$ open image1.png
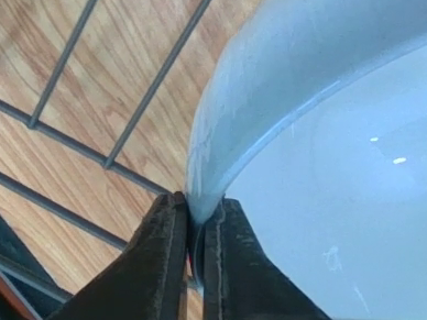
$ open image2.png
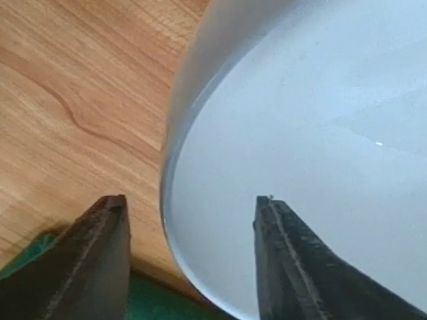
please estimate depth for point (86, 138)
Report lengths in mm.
212 millimeters
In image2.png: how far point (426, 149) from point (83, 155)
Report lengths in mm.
101 millimeters
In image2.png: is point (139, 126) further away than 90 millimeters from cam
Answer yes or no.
yes
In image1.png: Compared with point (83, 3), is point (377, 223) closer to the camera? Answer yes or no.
yes
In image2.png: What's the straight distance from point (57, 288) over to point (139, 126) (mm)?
120 millimeters
